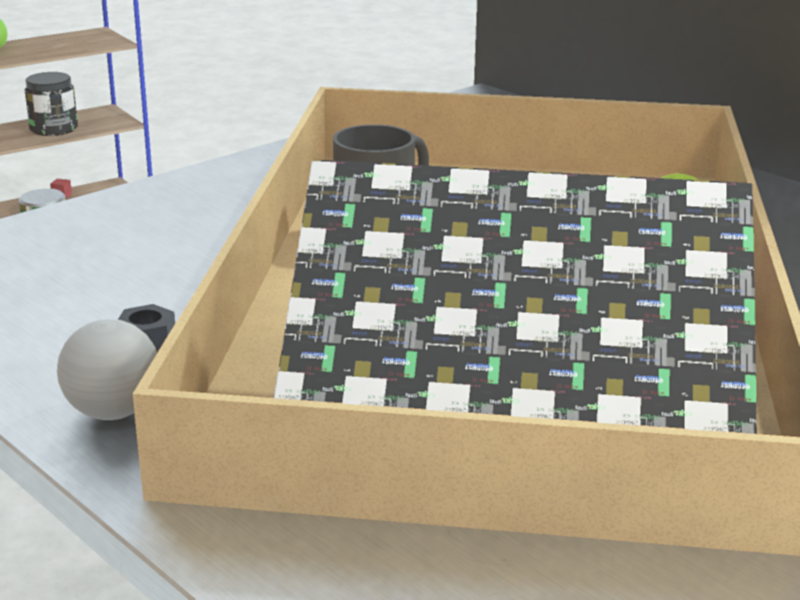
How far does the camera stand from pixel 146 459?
76.1 centimetres

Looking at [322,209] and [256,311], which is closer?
[322,209]

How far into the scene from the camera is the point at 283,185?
109.5 centimetres

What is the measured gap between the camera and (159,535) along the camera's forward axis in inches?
29.28

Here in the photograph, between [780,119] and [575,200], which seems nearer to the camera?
[575,200]

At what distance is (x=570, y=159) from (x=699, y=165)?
0.125 meters

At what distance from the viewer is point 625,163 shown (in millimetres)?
1262

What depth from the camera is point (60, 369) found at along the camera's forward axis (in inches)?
32.63

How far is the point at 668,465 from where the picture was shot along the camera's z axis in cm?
71.7

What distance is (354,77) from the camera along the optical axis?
377.5 centimetres

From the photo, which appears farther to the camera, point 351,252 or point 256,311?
point 256,311

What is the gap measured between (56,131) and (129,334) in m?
1.619

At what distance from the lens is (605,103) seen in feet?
4.060

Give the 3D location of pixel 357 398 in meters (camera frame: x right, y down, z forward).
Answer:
(-0.026, 0.060, 0.776)

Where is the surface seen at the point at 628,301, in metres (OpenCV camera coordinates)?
(0.142, 0.001, 0.793)

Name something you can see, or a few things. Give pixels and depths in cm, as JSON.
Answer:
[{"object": "box", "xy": [525, 295], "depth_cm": 79.9}]

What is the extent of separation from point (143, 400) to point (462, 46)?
3.474 metres

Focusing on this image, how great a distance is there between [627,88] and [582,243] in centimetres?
61.3
